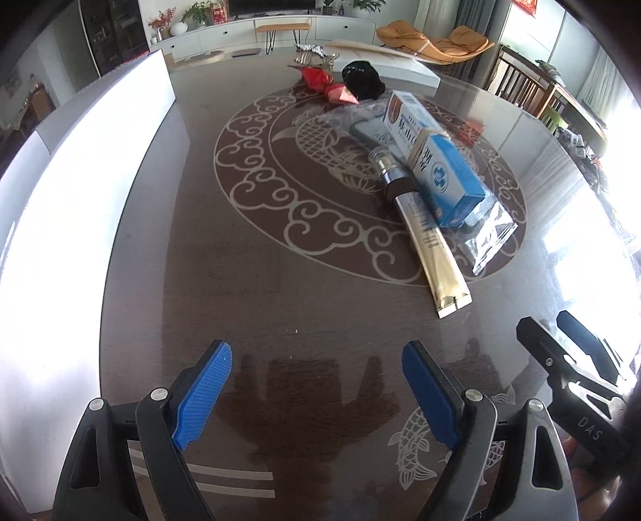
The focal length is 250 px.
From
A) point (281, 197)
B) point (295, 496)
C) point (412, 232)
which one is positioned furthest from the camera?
point (281, 197)

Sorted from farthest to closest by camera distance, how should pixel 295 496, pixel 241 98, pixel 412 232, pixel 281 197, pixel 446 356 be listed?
1. pixel 241 98
2. pixel 281 197
3. pixel 412 232
4. pixel 446 356
5. pixel 295 496

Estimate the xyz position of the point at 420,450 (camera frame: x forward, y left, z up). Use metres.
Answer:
(0.119, -0.066, -0.105)

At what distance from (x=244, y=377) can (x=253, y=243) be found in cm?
8.8

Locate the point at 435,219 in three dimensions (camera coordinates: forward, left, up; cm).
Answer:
(16.6, -9.0, 4.6)

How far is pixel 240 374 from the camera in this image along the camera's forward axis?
0.442ft

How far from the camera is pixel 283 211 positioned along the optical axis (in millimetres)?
177

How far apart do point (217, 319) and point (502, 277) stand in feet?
0.724

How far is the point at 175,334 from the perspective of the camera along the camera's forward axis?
141 mm

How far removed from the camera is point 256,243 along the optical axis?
16.6cm

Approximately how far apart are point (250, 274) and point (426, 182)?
0.145 meters

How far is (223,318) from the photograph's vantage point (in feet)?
0.480

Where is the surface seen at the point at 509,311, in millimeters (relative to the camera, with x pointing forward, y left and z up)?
(155, -158, -23)

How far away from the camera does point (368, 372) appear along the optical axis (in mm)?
137

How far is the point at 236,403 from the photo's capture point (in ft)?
0.421

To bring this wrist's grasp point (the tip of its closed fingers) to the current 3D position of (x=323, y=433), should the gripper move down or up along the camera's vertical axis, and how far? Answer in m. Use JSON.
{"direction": "down", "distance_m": 0.052}

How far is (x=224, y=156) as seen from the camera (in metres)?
0.201

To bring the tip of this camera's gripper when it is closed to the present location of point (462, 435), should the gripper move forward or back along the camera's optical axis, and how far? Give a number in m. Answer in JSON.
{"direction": "back", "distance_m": 0.077}

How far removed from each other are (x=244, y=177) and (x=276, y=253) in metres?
0.080

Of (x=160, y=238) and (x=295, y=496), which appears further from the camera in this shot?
(x=160, y=238)

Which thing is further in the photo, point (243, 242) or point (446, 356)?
point (243, 242)

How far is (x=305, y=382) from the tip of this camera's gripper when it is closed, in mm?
23

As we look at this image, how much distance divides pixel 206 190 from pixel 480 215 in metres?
0.236

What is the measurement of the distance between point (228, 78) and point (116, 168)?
10.40 inches

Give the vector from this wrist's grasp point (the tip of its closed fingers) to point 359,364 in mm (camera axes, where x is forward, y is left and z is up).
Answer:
(9, -27, -13)

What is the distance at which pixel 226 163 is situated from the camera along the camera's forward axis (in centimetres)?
19.7
